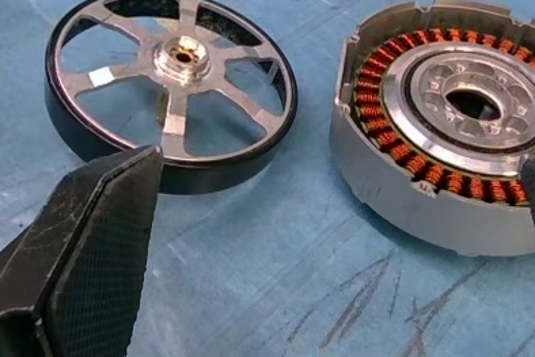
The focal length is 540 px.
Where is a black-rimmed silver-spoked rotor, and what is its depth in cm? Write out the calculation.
Pixel: (185, 57)
Endpoints: (51, 40), (284, 134)
Span in the image = √((284 - 51)² + (134 - 40)²) = 251 px
Actual span ≈ 8.0 cm
Distance = focal length × actual span / span in the image = 540 × 8.0 / 251 = 17.2 cm
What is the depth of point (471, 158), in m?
0.15
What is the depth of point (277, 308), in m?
0.15
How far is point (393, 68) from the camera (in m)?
0.18
